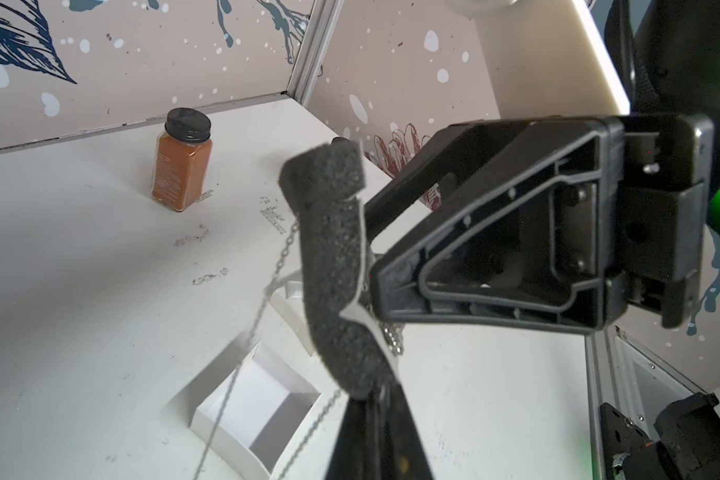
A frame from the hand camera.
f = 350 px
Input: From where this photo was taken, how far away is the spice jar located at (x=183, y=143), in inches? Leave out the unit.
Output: 14.4
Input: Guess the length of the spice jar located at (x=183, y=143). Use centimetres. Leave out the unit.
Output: 11.1
